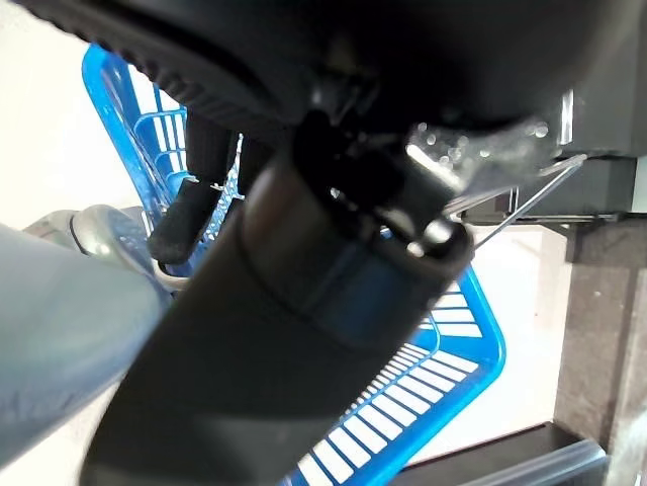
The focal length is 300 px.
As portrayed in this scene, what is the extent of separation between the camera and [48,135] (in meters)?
0.41

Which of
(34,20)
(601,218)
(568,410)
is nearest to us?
(34,20)

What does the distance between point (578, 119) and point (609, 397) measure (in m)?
0.64

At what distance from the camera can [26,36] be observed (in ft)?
1.27

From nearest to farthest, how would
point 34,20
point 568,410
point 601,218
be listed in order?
point 34,20 → point 601,218 → point 568,410

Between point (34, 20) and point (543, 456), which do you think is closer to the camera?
point (34, 20)

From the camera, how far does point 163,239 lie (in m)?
0.11

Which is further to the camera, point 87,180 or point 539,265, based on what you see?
point 539,265

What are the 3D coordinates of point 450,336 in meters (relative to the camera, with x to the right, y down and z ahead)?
(0.139, 0.087, 0.339)

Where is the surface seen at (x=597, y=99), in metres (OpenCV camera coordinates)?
(0.424, -0.246, 0.463)

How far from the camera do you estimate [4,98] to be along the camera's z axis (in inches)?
15.40

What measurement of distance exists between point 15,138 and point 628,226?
3.566 ft

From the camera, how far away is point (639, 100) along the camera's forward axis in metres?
0.49

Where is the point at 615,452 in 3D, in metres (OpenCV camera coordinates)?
(0.675, 0.449, 0.685)

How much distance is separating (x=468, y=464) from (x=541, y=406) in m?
0.28

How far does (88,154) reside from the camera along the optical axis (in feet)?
1.41

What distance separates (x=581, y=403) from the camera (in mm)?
747

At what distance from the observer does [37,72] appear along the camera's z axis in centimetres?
39.8

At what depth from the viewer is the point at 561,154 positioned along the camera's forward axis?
46.2 cm

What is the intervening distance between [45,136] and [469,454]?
1.01m

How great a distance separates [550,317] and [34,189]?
1.05m

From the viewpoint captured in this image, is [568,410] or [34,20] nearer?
[34,20]

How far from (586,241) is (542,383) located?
1.225ft
